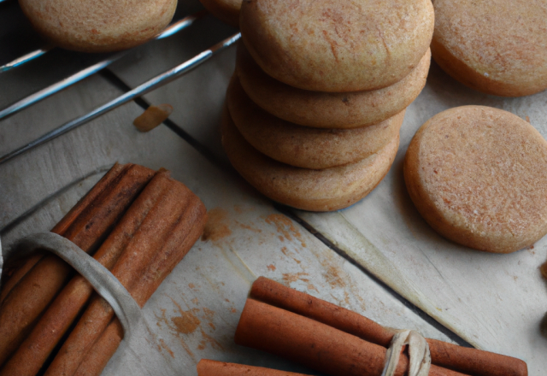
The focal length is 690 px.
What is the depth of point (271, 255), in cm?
21.6
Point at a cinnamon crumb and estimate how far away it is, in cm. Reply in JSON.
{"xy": [153, 117], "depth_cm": 23.9}
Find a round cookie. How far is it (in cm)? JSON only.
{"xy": [328, 101], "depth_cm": 18.9}
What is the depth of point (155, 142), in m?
0.235
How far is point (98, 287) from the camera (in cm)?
18.0
